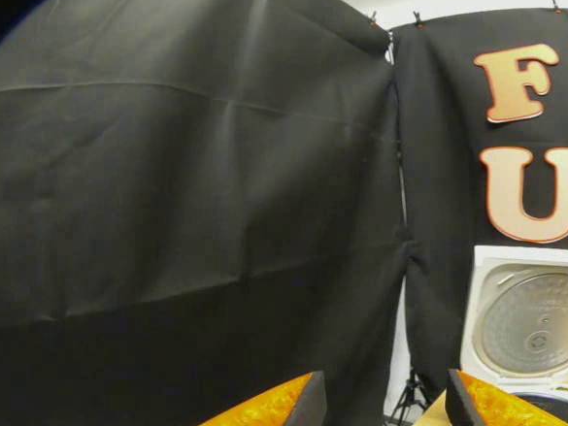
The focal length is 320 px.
> Please report the distance between the lens and point (x=326, y=47).
A) 86.7cm
B) 61.0cm
C) 123.2cm
D) 175.1cm
A
> Please report the distance between the lens and point (x=222, y=169).
A) 58.8cm
B) 98.1cm
C) 273.4cm
D) 163.8cm
A
> Please report the distance between the lens and point (x=440, y=321).
A) 94.7cm
B) 63.7cm
A
